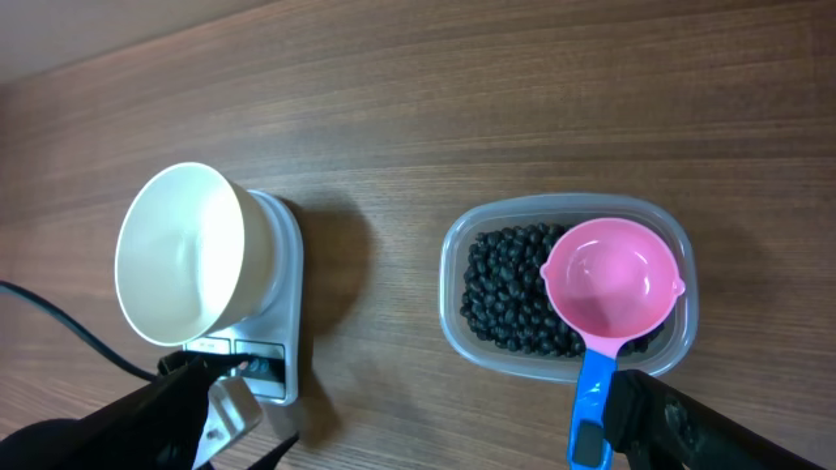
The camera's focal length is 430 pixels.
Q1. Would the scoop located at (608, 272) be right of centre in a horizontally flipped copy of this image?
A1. no

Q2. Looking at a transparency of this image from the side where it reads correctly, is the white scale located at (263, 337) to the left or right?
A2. left

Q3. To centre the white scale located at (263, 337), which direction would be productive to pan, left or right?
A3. left

